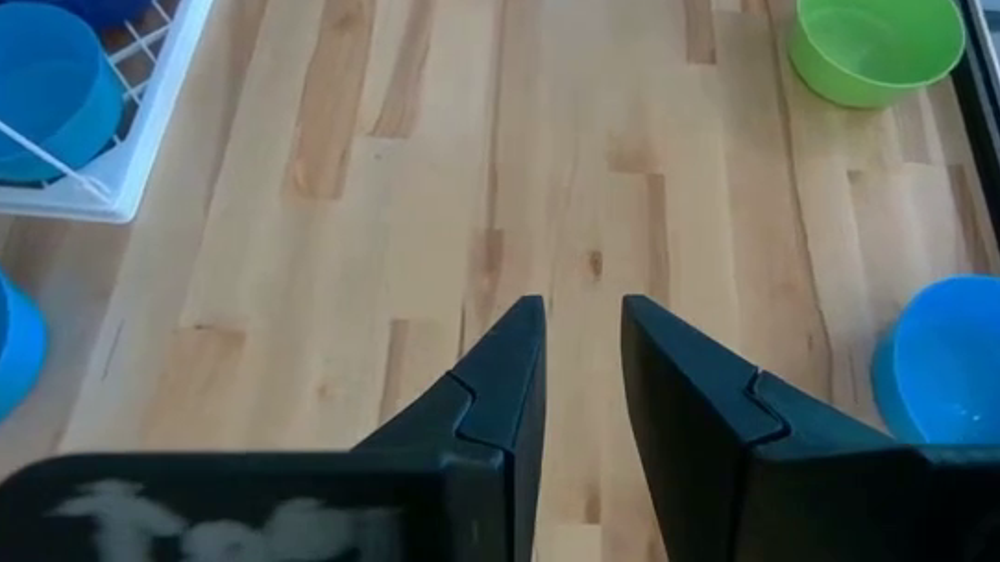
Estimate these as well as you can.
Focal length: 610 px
shift to point the fingers at the blue bowl seen at (x=987, y=374)	right by 26.8 cm; down by 16.0 cm
end effector approach offset of the blue bowl seen at (x=987, y=374)	21.9 cm
